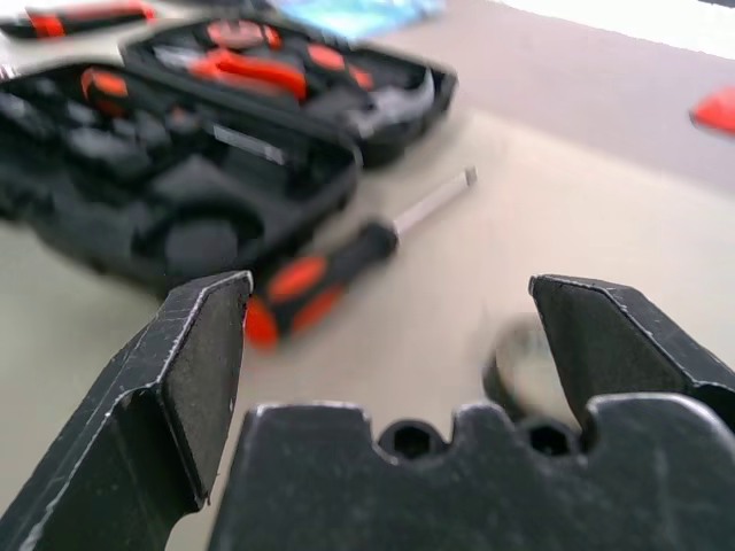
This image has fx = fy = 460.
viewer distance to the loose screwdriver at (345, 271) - 21 cm.
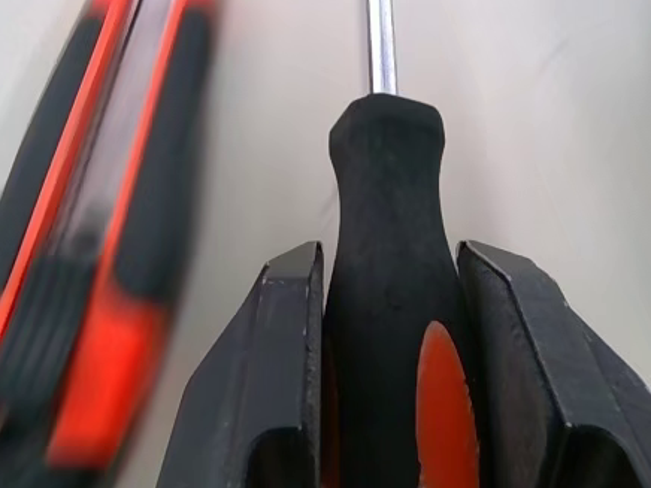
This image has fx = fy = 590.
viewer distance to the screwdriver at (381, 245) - 9 cm.
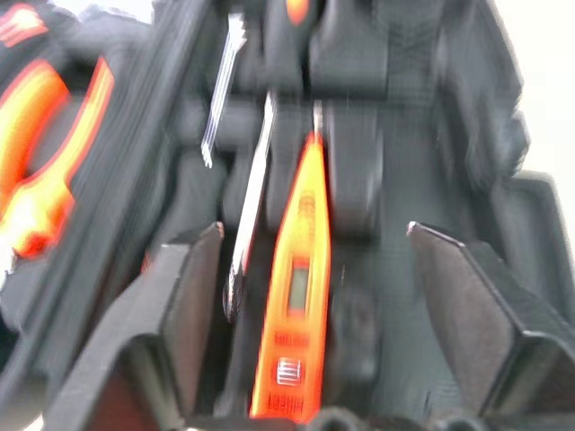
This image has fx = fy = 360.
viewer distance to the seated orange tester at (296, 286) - 10 cm.
